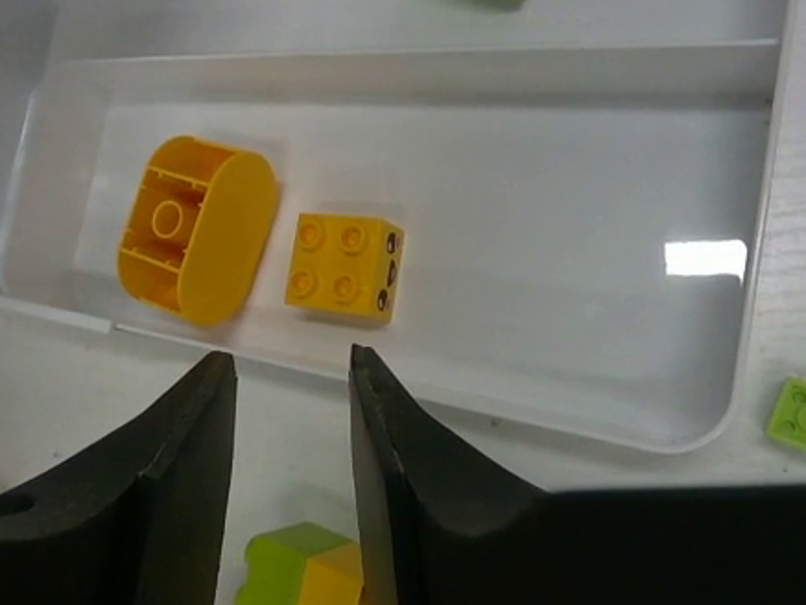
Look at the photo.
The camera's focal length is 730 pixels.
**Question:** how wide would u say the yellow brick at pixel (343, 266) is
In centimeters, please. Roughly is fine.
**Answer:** about 4cm

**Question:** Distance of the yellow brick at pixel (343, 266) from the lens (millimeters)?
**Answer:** about 235mm

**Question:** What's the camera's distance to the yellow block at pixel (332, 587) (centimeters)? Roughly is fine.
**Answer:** about 21cm

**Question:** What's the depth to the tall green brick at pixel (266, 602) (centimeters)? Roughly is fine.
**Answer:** about 22cm

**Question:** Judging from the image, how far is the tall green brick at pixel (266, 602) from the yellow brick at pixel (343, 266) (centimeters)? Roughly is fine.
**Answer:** about 11cm

